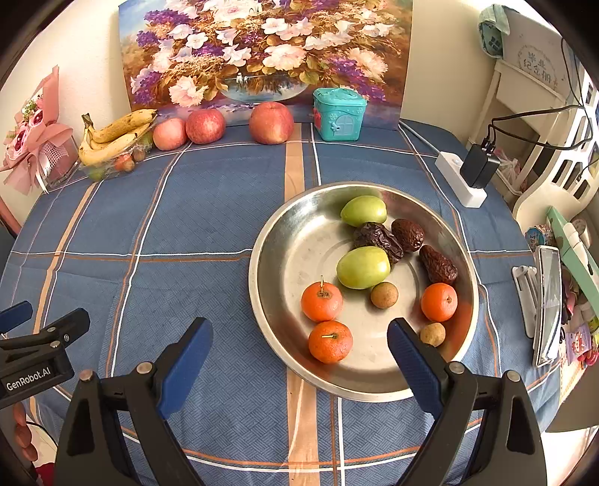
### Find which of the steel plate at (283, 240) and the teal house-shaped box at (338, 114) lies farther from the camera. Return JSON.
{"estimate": "teal house-shaped box"}

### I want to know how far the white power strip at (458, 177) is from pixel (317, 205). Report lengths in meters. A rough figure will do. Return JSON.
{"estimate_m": 0.25}

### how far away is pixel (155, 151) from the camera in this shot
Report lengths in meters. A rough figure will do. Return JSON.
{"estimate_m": 0.36}

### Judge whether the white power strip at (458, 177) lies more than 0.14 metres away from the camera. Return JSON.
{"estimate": true}

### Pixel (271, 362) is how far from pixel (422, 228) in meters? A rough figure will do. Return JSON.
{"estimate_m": 0.22}

